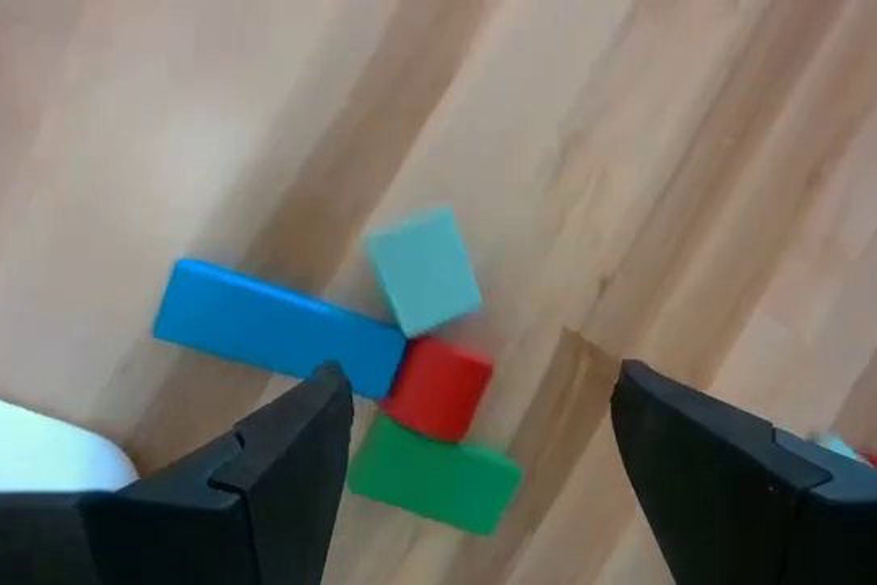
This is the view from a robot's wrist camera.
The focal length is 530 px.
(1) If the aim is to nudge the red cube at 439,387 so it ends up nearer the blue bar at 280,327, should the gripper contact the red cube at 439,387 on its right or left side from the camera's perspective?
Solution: right
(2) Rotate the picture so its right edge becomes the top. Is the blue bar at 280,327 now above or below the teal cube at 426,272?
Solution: below
